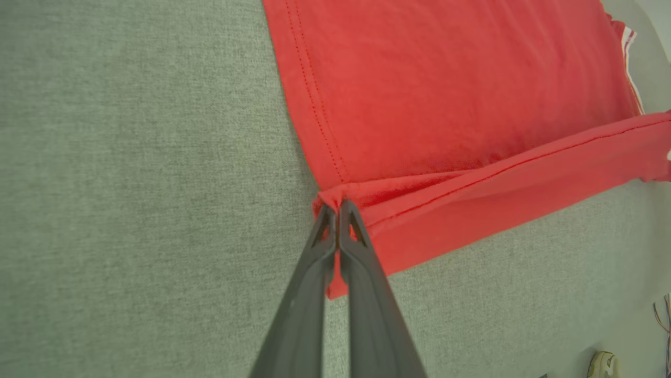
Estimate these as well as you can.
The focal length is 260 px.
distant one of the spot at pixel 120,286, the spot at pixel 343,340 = spot at pixel 343,340
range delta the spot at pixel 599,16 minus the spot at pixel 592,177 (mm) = 32
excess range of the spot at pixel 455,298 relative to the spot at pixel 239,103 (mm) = 31
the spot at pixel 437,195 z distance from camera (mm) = 132
